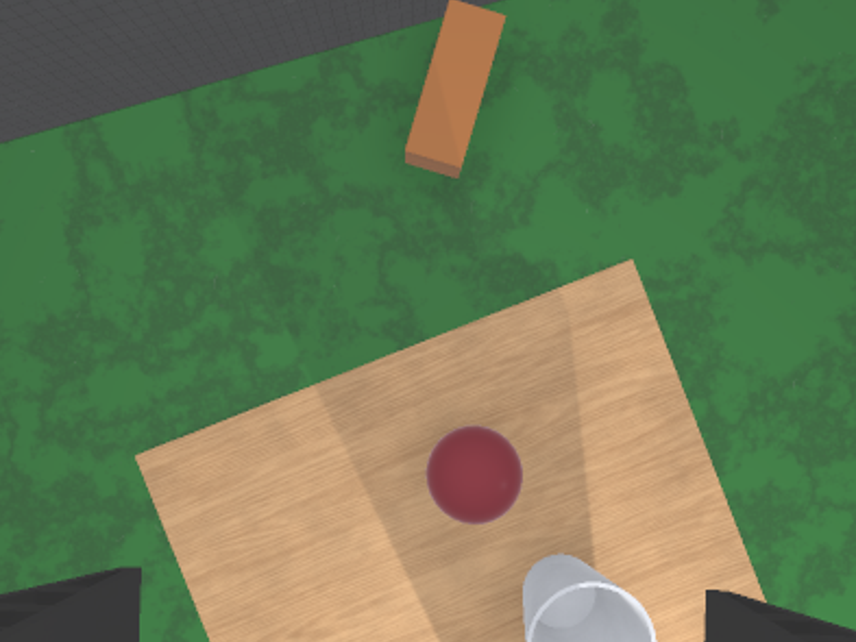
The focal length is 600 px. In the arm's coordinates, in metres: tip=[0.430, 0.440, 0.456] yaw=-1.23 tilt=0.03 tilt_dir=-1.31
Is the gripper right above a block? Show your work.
Block: pixel (454, 88)
Where the gripper would land: (415, 401)
Offset right in the image ≈ 0.018 m
Offset up in the image ≈ 0.232 m
Image right, in the arm's axes = (cos(yaw), sin(yaw)) = (cos(-1.23), sin(-1.23)) = (0.334, -0.942)
Image up, in the arm's axes = (-sin(yaw), cos(yaw)) = (0.942, 0.334)
Move = offset right × image right + offset up × image up = 0.018 × (0.334, -0.942) + 0.232 × (0.942, 0.334) = (0.225, 0.061) m
Target = tip + move = (0.430, 0.440) + (0.225, 0.061) = (0.655, 0.501) m
Distance to move = √(0.225² + 0.061²) = 0.233 m
Lined up (within 0.02 m)? 0.233 ≥ 0.02, so no
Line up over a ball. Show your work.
Ball: pixel (473, 475)
Where the gripper would land: (415, 401)
Offset right in the image ≈ 0.041 m
Offset up in the image ≈ -0.041 m
Image right, in the arm's axes = (cos(yaw), sin(yaw)) = (cos(-1.23), sin(-1.23)) = (0.334, -0.942)
Image up, in the arm's axes = (-sin(yaw), cos(yaw)) = (0.942, 0.334)
Move = offset right × image right + offset up × image up = 0.041 × (0.334, -0.942) + (-0.041) × (0.942, 0.334) = (-0.025, -0.052) m
Target = tip + move = (0.430, 0.440) + (-0.025, -0.052) = (0.405, 0.388) m
Distance to move = √((-0.025)² + (-0.052)²) = 0.058 m
Already lined up (within 0.02 m)? 0.058 ≥ 0.02, so no
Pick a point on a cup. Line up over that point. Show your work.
Cup: pixel (584, 636)
Where the gripper would land: (415, 401)
Offset right in the image ≈ 0.135 m
Offset up in the image ≈ -0.172 m
Image right, in the arm's axes = (cos(yaw), sin(yaw)) = (cos(-1.23), sin(-1.23)) = (0.334, -0.942)
Image up, in the arm's axes = (-sin(yaw), cos(yaw)) = (0.942, 0.334)
Move = offset right × image right + offset up × image up = 0.135 × (0.334, -0.942) + (-0.172) × (0.942, 0.334) = (-0.117, -0.185) m
Target = tip + move = (0.430, 0.440) + (-0.117, -0.185) = (0.313, 0.255) m
Distance to move = √((-0.117)² + (-0.185)²) = 0.219 m
Already lined up (within 0.02 m)? 0.219 ≥ 0.02, so no
